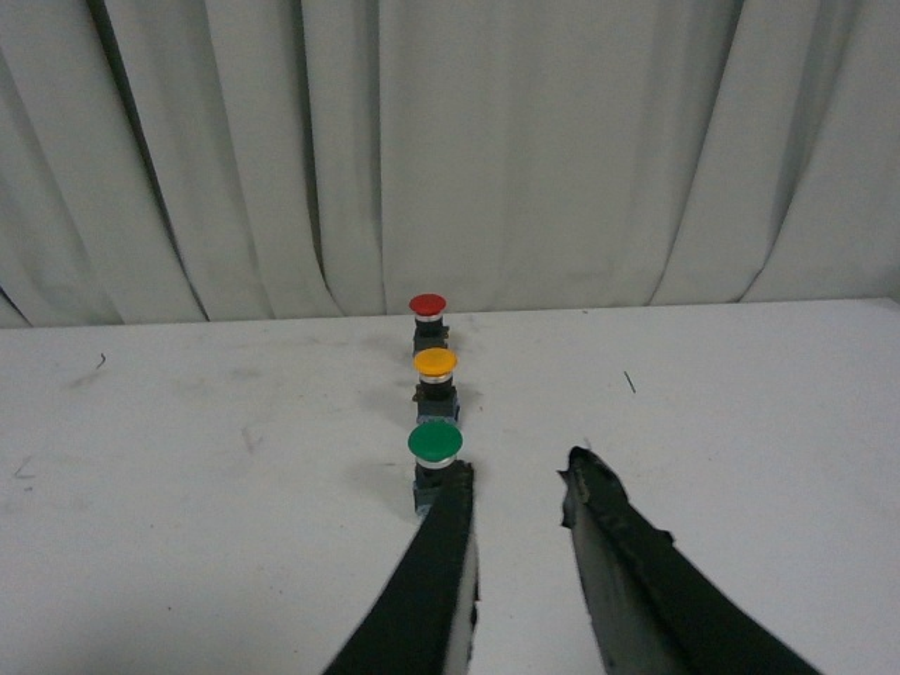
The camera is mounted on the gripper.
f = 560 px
Prompt: A list sorted from nearest to farthest from the camera puts the red-capped button at (426, 305) before the green button at (436, 442). Is that order wrong or correct?
Response: wrong

Prompt: If the picture were mirrored top-to-bottom, would the green button at (436, 442) then sit nearer the top edge than the red-capped button at (426, 305)?
Response: yes

